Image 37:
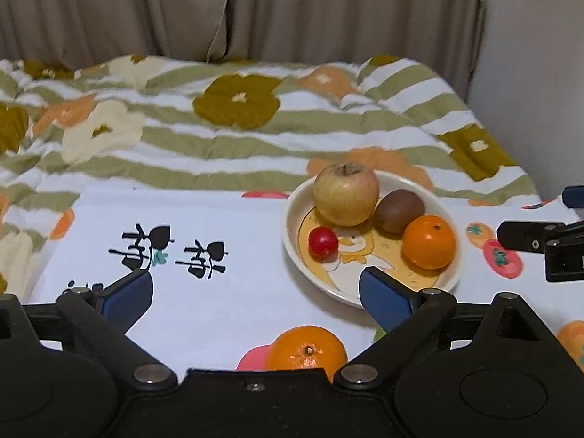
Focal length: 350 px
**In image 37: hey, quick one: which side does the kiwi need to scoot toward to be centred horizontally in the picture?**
left

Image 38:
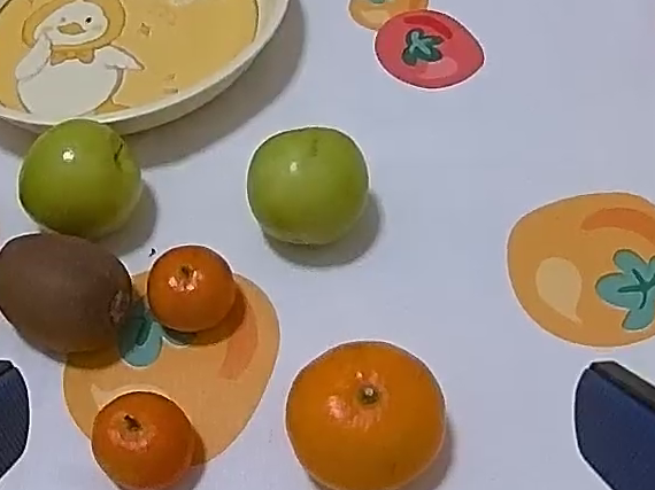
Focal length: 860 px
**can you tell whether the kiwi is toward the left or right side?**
left

